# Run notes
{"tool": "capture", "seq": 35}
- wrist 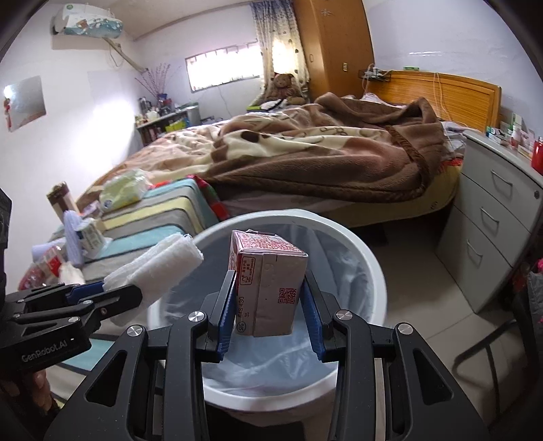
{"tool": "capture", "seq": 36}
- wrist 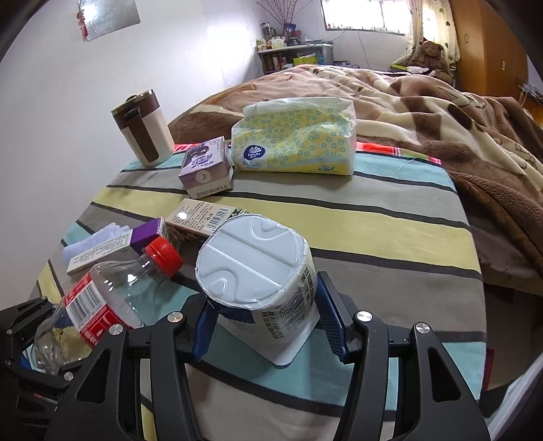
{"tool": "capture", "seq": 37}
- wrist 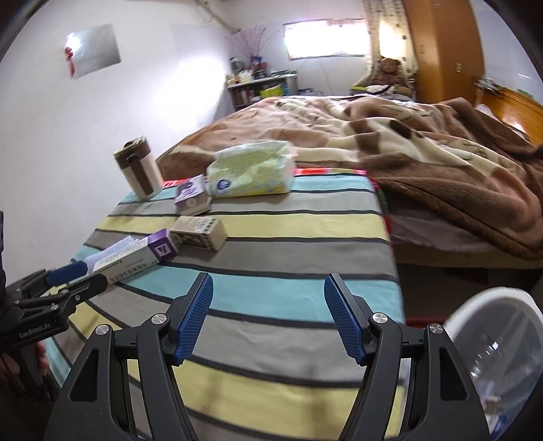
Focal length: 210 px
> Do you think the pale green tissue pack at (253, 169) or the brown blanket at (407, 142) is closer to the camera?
pale green tissue pack
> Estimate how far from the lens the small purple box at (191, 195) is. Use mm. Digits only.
303
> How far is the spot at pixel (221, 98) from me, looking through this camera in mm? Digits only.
1940
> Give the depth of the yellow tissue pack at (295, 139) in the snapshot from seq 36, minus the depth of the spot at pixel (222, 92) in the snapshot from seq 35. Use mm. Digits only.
-2037
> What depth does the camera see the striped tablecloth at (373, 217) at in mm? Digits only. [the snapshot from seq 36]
157
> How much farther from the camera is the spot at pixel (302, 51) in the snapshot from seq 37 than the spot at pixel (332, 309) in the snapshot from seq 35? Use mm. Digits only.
1714
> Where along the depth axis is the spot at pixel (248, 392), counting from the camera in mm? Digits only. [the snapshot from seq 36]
91
